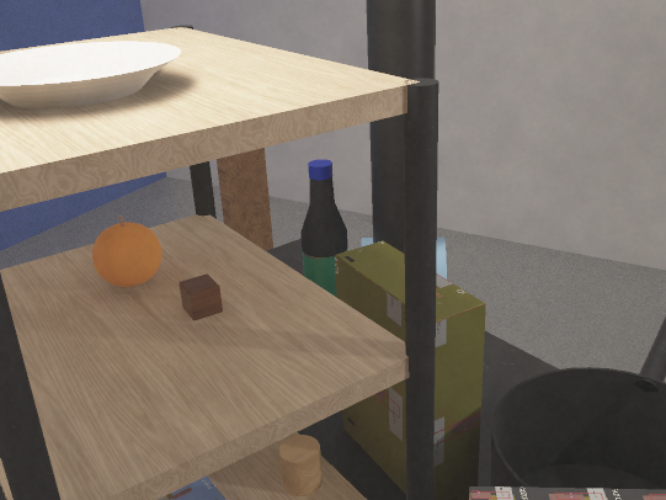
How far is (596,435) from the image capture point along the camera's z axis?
71.0 centimetres

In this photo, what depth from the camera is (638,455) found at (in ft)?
2.293

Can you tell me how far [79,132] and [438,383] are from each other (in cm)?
36.7

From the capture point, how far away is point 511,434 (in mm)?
678

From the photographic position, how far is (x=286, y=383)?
51.1 cm

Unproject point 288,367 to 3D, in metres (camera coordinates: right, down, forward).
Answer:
(-0.032, 0.085, 0.528)

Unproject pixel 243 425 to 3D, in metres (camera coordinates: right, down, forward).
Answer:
(-0.058, 0.113, 0.472)

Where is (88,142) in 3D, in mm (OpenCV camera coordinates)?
(-123, -54, 365)

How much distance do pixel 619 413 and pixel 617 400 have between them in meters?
0.014

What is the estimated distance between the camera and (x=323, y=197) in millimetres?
905

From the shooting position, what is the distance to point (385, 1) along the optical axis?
725 millimetres

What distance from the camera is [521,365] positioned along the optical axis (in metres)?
0.890

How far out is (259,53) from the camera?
1.863 ft

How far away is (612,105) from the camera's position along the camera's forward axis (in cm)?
268.3
